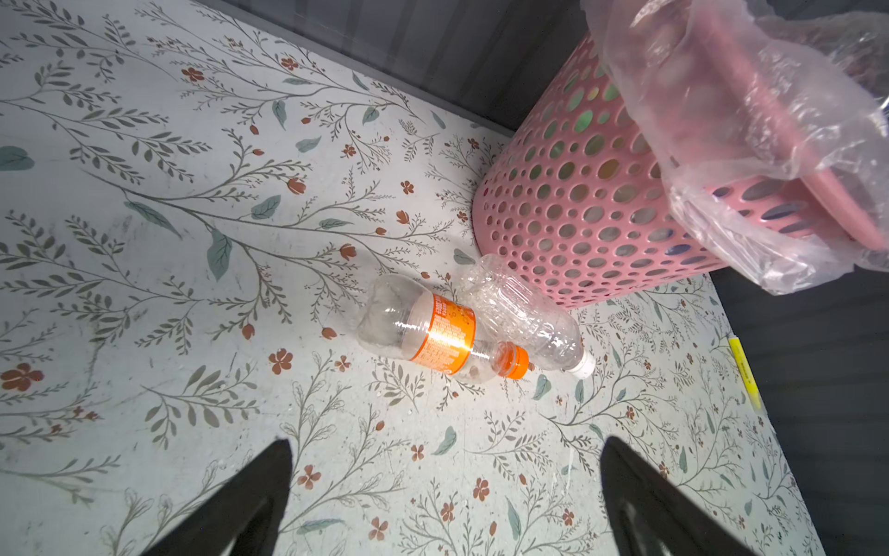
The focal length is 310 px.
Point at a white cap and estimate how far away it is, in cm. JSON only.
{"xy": [581, 371], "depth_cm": 33.0}
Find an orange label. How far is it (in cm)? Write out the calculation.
Position in the image: (446, 348)
Opposite edges: (428, 330), (472, 345)
Apparent span = sqrt((472 - 428)**2 + (345 - 330)**2) = 46 px
Physical span ~ 3.8 cm
Depth = focal length * physical span / apparent span = 310 * 3.8 / 46 = 25.6 cm
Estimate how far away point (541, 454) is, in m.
0.316
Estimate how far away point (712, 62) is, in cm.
15.0
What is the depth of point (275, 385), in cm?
22.8
